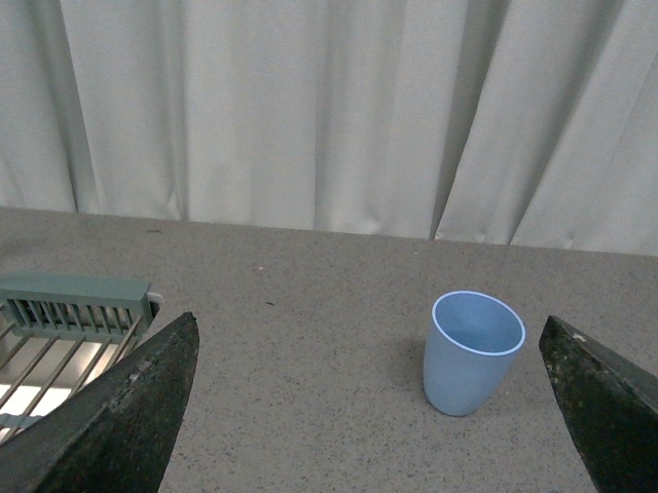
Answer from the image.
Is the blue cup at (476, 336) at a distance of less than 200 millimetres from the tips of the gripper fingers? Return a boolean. false
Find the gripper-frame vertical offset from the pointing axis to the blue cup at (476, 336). 201 millimetres down
